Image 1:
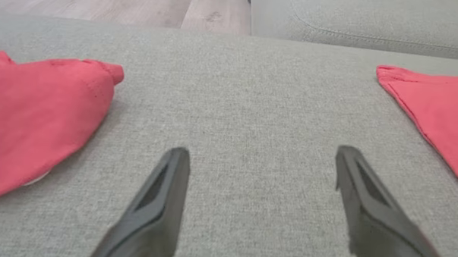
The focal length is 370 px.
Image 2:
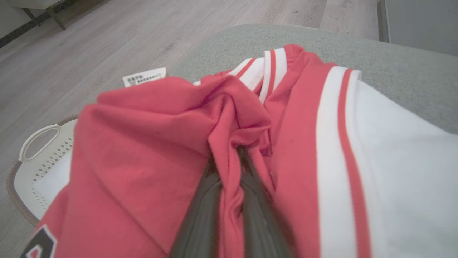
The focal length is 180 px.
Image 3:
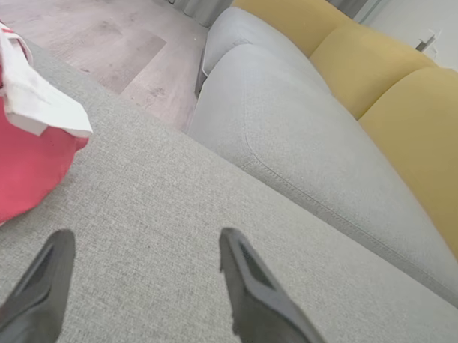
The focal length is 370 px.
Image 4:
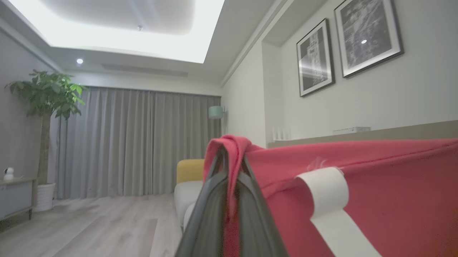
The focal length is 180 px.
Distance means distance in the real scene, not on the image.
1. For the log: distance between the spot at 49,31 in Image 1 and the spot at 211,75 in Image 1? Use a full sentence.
The distance from the spot at 49,31 in Image 1 to the spot at 211,75 in Image 1 is 6.6 inches.
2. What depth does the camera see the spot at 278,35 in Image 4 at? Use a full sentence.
Judging by eye, the spot at 278,35 in Image 4 is 79.6 inches from the camera.
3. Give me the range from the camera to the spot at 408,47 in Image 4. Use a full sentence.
The spot at 408,47 in Image 4 lies at roughly 38.2 inches from the camera.
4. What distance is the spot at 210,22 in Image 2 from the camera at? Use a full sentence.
Judging by eye, the spot at 210,22 in Image 2 is 39.2 inches from the camera.
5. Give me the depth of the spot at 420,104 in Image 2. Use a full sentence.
The range from the camera to the spot at 420,104 in Image 2 is 5.6 inches.
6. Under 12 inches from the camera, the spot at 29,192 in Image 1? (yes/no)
Yes.
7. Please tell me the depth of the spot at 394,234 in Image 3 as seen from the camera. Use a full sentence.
The distance between the lens and the spot at 394,234 in Image 3 is 27.0 inches.
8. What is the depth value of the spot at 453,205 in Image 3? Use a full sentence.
The distance from the camera to the spot at 453,205 in Image 3 is 40.0 inches.
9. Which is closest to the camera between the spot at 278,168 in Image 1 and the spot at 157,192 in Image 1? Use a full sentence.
Of the spot at 278,168 in Image 1 and the spot at 157,192 in Image 1, the camera is closer to the spot at 157,192 in Image 1.
